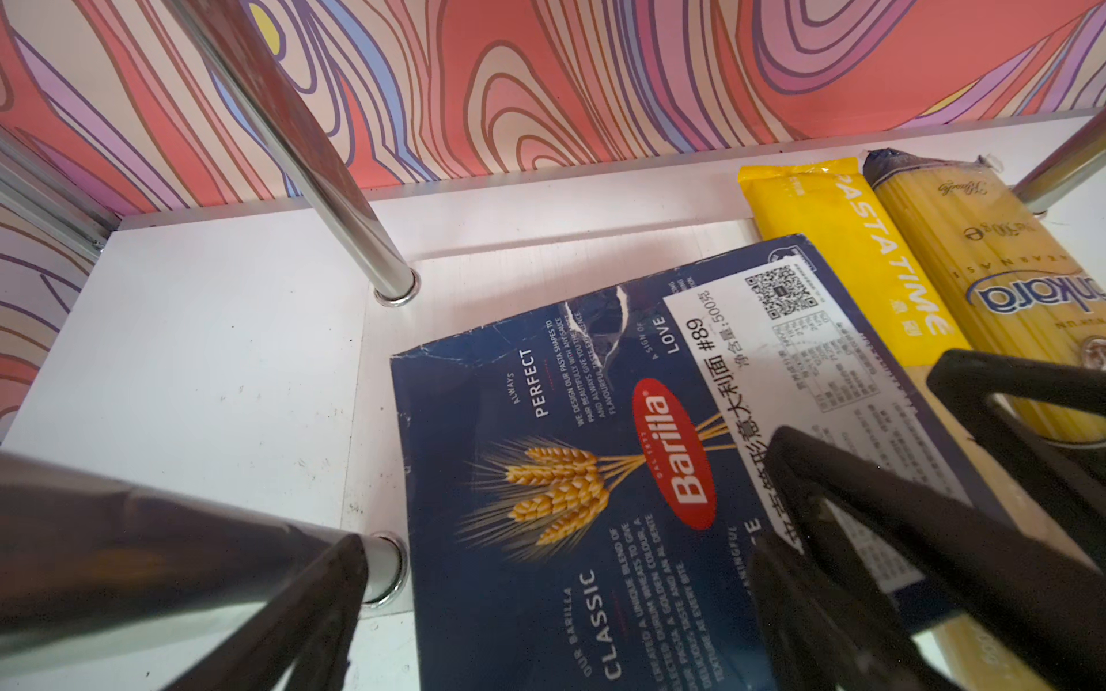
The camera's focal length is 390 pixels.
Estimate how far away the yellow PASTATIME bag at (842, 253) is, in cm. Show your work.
Real span: about 15.2 cm
Endpoints: (790, 166), (911, 366)
Apparent span = sqrt((911 - 790)^2 + (366 - 166)^2) = 234 px
Depth = focal length * real span / apparent span = 390 * 15.2 / 234 = 25.3 cm
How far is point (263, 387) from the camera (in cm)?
30.2
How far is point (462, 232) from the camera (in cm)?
37.0
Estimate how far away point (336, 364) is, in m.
0.31
